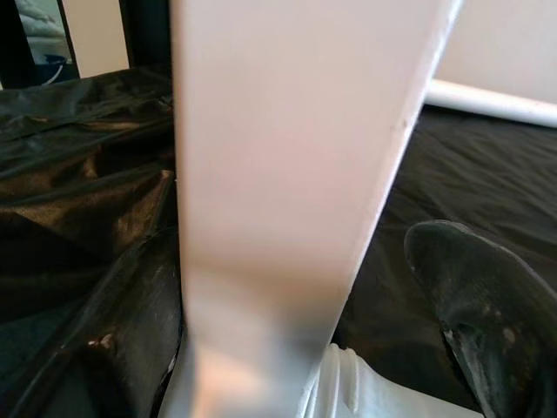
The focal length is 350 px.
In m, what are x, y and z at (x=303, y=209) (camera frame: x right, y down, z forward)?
(0.004, 0.001, 0.065)

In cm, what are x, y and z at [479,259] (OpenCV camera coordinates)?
(4.1, 1.1, 7.1)

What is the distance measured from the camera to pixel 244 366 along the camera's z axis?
84 millimetres

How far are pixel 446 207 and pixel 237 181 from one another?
24.7 cm

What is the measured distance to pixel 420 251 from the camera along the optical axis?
0.089 meters

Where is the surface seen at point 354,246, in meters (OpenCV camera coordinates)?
(0.015, 0.008, 0.069)

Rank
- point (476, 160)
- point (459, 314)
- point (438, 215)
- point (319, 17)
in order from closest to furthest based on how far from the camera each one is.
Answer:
point (319, 17)
point (459, 314)
point (438, 215)
point (476, 160)

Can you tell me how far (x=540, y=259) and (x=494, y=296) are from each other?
195 mm

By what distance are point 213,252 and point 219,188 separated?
14 millimetres

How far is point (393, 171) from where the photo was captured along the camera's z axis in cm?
6.3

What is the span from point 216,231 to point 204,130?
1.9cm

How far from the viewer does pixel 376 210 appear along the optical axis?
0.218ft

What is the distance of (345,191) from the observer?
63mm

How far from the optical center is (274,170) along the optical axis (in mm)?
63

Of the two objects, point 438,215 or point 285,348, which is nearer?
point 285,348

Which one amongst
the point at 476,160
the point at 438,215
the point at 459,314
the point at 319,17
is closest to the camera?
the point at 319,17

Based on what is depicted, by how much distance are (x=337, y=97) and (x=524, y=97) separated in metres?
0.581

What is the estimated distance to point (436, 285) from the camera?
0.084 meters

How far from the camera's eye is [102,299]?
0.204 ft

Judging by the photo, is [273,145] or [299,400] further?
[299,400]

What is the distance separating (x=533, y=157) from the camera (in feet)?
1.325

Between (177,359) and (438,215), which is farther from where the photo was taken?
(438,215)

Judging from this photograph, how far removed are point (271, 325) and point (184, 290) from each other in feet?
0.068
